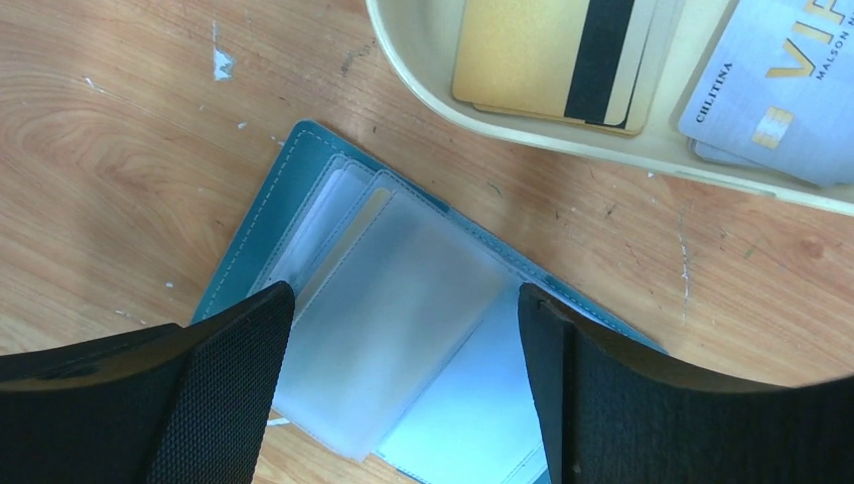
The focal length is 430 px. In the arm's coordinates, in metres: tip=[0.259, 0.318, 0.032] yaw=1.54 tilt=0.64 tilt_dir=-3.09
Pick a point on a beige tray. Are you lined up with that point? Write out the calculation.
Beige tray: at (416, 24)
Going straight down, the gripper lands at: (405, 295)
Offset right in the picture ≈ 0.003 m
Offset up in the picture ≈ 0.087 m
Picture right, in the arm's axes = (cos(yaw), sin(yaw)) = (cos(1.54), sin(1.54)) = (0.031, 1.000)
Picture up, in the arm's axes = (-sin(yaw), cos(yaw)) = (-1.000, 0.031)
Move = offset right × picture right + offset up × picture up = 0.003 × (0.031, 1.000) + 0.087 × (-1.000, 0.031) = (-0.087, 0.006) m
New position = tip + move = (0.259, 0.318) + (-0.087, 0.006) = (0.172, 0.324) m
Length of the move = √((-0.087)² + 0.006²) = 0.087 m
Lined up (within 0.02 m)? 0.087 ≥ 0.02, so no
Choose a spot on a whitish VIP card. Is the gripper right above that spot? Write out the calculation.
Whitish VIP card: at (769, 110)
Going straight down, the gripper lands at: (405, 295)
Offset right in the picture ≈ 0.111 m
Offset up in the picture ≈ 0.061 m
Picture right, in the arm's axes = (cos(yaw), sin(yaw)) = (cos(1.54), sin(1.54)) = (0.031, 1.000)
Picture up, in the arm's axes = (-sin(yaw), cos(yaw)) = (-1.000, 0.031)
Move = offset right × picture right + offset up × picture up = 0.111 × (0.031, 1.000) + 0.061 × (-1.000, 0.031) = (-0.058, 0.113) m
New position = tip + move = (0.259, 0.318) + (-0.058, 0.113) = (0.201, 0.431) m
Length of the move = √((-0.058)² + 0.113²) = 0.127 m
Lined up (within 0.02 m)? 0.127 ≥ 0.02, so no
